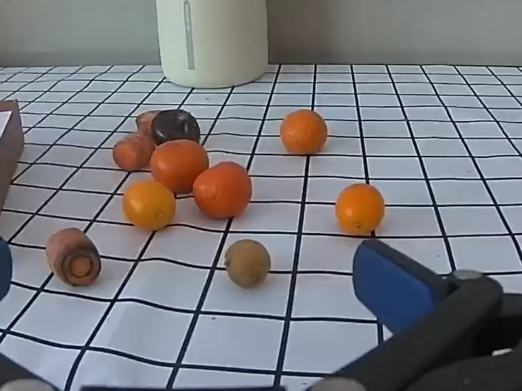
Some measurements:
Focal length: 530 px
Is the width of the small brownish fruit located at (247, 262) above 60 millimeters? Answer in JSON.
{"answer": false}
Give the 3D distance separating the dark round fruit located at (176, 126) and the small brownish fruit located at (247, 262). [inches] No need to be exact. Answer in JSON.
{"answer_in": 7}
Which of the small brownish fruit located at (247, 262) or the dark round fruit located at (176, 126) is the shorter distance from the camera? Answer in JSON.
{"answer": "small brownish fruit"}
